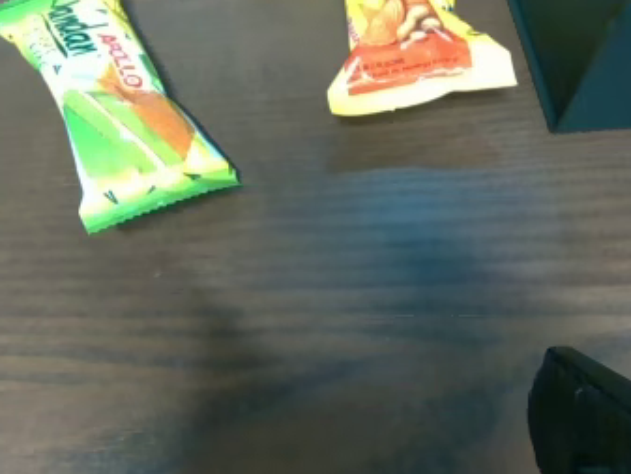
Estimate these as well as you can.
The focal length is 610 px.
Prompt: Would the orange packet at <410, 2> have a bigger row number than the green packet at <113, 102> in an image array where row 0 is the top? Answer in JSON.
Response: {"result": "no"}

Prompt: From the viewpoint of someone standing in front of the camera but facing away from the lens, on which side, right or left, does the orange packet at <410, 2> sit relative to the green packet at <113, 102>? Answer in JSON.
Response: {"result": "right"}

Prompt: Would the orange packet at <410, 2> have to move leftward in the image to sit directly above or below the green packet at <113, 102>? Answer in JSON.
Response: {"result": "yes"}

